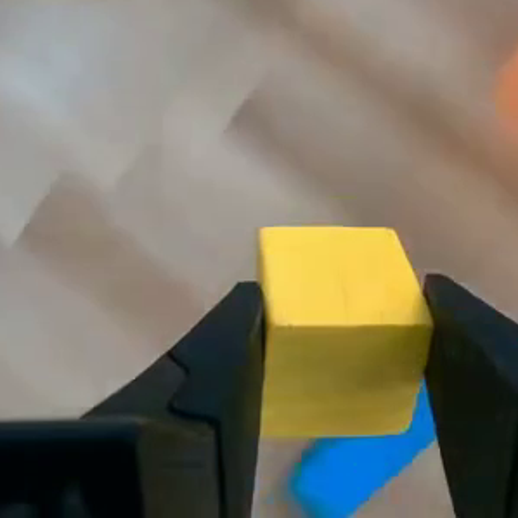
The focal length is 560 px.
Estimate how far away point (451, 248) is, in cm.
22.3
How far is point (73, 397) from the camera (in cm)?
23.9
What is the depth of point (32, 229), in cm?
24.0
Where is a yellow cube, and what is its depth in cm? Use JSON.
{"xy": [349, 317], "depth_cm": 9.1}
